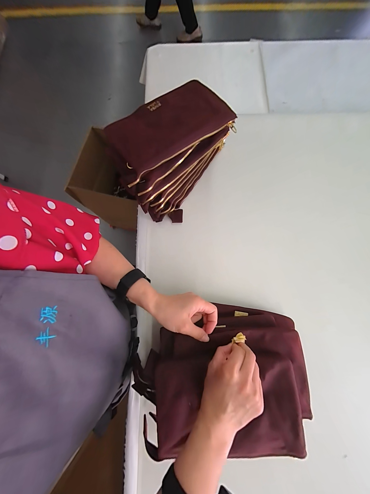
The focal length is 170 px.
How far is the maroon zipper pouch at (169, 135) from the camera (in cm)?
33.8
